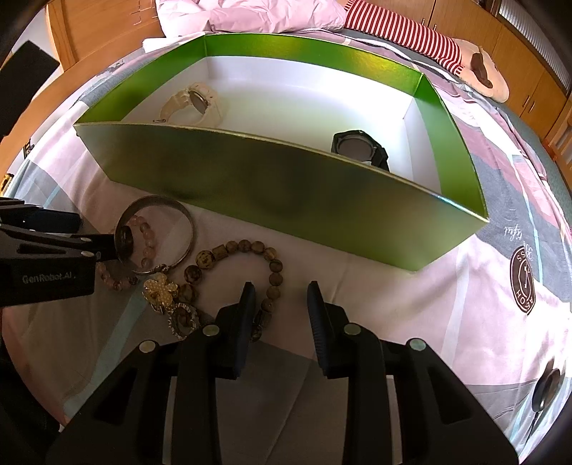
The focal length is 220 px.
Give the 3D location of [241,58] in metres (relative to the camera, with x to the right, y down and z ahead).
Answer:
(-0.051, -0.217, 0.207)

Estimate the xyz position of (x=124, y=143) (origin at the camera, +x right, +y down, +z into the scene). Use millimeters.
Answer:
(-96, -55, 101)

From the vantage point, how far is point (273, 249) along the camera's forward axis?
5.22 inches

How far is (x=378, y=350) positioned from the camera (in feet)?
0.21

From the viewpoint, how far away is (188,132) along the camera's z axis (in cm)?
8.3

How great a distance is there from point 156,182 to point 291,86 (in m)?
0.20

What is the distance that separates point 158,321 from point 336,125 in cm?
22.4

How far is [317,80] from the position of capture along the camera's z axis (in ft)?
0.70

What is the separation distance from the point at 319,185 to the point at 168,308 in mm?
103

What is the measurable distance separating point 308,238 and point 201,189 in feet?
0.24

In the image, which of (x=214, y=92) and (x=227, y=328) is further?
(x=214, y=92)

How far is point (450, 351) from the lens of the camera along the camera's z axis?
0.10 m

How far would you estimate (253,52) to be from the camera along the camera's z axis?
0.650ft

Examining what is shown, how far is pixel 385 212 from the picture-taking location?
0.09 meters

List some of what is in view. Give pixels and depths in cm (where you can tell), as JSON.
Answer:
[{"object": "black watch", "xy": [356, 147], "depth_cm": 15.6}, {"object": "small dark ring", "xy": [124, 237]}, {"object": "red-striped plush toy", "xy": [404, 33]}, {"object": "cream watch", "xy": [192, 103], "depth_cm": 18.1}, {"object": "gold flower brooch", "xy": [161, 287], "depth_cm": 11.1}, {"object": "brown bead bracelet", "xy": [242, 247]}]

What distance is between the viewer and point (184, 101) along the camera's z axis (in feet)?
0.59

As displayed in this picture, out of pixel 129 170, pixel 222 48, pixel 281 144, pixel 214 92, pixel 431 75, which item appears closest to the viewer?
pixel 281 144

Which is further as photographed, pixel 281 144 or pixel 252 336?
pixel 252 336
